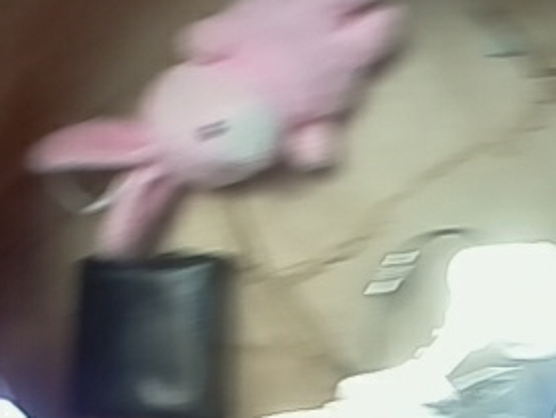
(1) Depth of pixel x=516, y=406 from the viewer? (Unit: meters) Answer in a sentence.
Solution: From the viewpoint of this photo, pixel x=516, y=406 is 0.185 meters away.
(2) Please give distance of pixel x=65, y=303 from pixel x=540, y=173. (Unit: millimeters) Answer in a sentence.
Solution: The 3D distance between pixel x=65, y=303 and pixel x=540, y=173 comes to 147 millimeters.
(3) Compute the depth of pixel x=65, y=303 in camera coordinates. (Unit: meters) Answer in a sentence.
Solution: Pixel x=65, y=303 appears at a camera distance of 0.208 meters.
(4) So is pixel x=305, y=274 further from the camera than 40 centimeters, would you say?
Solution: No.
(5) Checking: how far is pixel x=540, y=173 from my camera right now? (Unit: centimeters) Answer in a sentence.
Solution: Pixel x=540, y=173 lies at roughly 19.0 centimeters from the camera.
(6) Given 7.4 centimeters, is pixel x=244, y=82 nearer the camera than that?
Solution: No.
